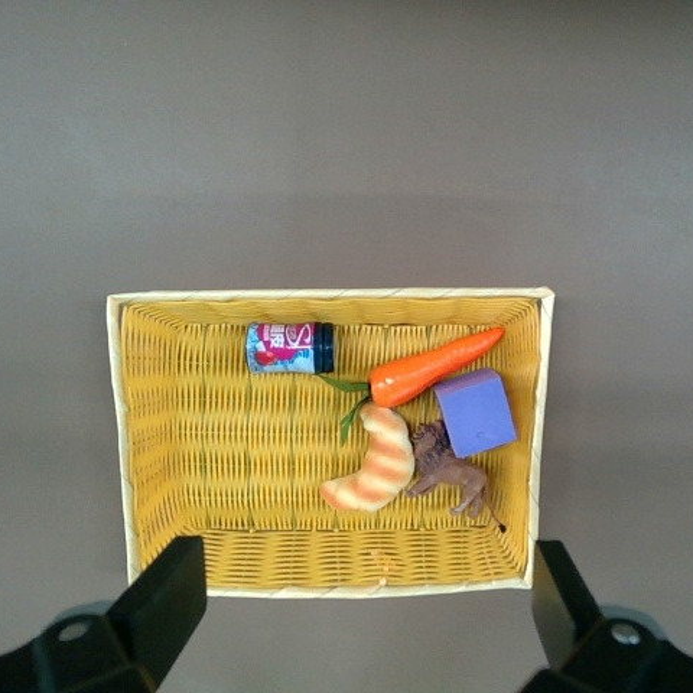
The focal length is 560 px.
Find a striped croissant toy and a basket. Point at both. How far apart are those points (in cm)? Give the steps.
Striped croissant toy: pixel (387, 468), depth ≈ 53.9 cm
Basket: pixel (230, 448), depth ≈ 56.5 cm
Offset across the image ≈ 16.1 cm
Depth offset = 56.5 - 53.9 = 2.6 cm
Distance = sqrt(offset across the image^2 + depth offset^2) = sqrt(16.1^2 + 2.6^2) = 16.3 cm
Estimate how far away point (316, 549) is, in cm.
56.7
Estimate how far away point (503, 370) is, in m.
0.560
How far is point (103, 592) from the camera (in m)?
0.579
